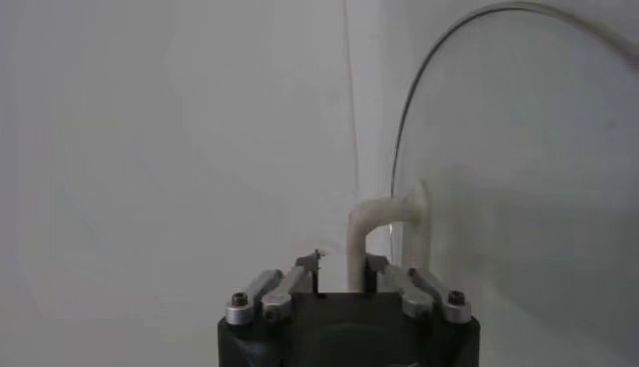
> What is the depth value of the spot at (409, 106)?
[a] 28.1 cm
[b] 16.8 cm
a
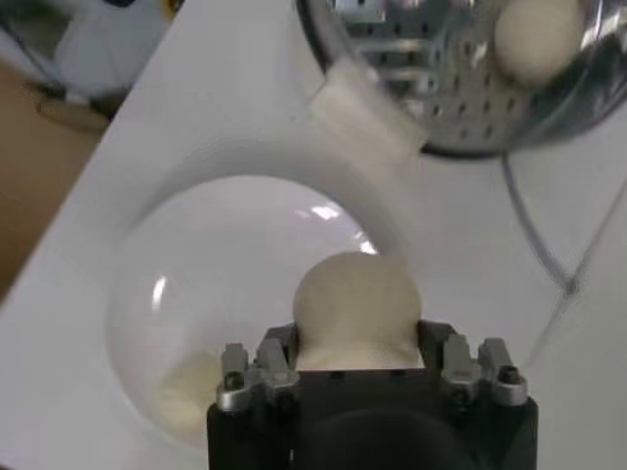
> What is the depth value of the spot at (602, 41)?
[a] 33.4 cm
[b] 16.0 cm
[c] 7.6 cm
a
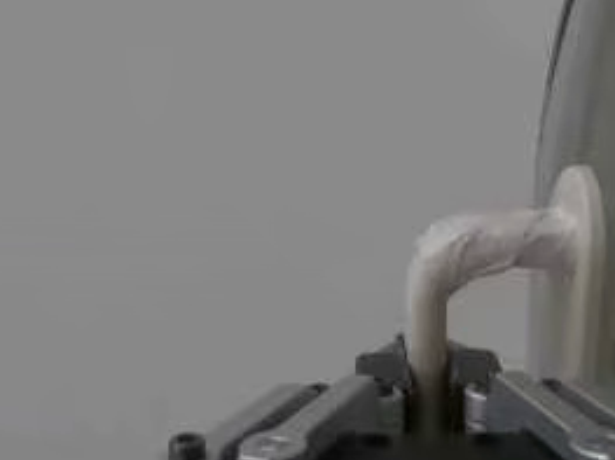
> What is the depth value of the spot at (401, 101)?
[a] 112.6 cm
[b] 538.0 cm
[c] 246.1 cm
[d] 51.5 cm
d
